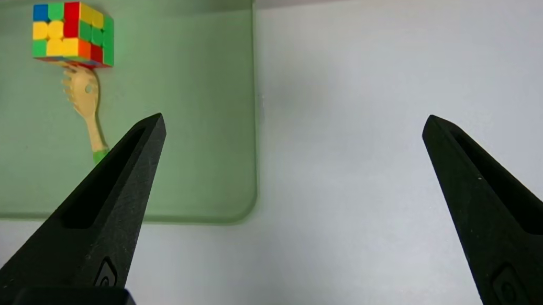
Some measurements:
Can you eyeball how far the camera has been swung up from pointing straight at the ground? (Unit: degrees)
10
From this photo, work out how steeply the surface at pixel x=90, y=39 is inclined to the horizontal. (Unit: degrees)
89
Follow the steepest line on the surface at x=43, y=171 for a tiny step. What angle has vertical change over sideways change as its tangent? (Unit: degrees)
0
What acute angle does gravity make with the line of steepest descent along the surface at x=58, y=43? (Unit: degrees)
90
